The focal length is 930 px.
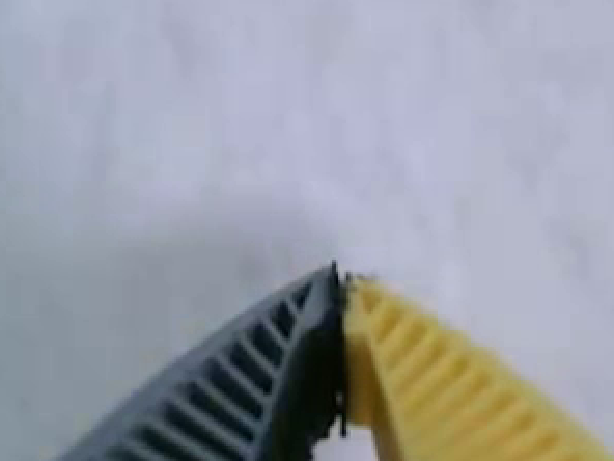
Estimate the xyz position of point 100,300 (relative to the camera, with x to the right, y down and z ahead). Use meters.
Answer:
(-0.031, 0.010, 0.150)

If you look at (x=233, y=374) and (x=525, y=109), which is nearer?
(x=233, y=374)

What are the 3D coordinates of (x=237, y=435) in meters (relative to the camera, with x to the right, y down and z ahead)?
(-0.007, 0.021, 0.102)

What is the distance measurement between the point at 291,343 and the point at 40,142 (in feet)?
0.203

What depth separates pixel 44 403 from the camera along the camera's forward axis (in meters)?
0.150

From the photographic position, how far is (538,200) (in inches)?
5.59

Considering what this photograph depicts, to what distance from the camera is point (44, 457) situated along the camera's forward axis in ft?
0.492

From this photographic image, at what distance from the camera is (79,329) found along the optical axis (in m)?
0.150

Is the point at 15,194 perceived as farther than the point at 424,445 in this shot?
Yes

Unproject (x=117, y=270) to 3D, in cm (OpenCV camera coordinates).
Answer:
(-2.9, 0.6, 15.0)

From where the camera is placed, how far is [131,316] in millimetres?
149

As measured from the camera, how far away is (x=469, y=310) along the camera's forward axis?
143 mm

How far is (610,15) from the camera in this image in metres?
0.142

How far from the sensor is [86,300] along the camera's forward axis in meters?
0.150

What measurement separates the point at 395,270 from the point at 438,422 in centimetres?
4.3

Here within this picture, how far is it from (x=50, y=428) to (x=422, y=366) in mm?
65

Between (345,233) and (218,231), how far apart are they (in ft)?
0.065

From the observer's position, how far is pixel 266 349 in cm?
11.6

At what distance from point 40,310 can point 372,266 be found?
2.02 inches

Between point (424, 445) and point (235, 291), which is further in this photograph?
point (235, 291)

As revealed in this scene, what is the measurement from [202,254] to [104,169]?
0.068 feet
